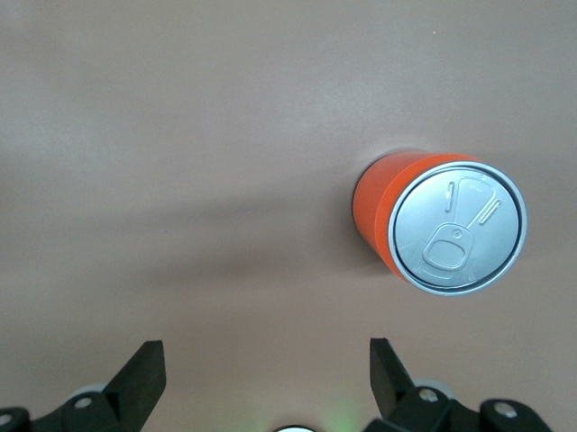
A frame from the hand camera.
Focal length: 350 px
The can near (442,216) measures sixteen centimetres across.
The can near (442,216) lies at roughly forty-two centimetres from the camera.
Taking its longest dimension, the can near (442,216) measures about twenty-five centimetres.
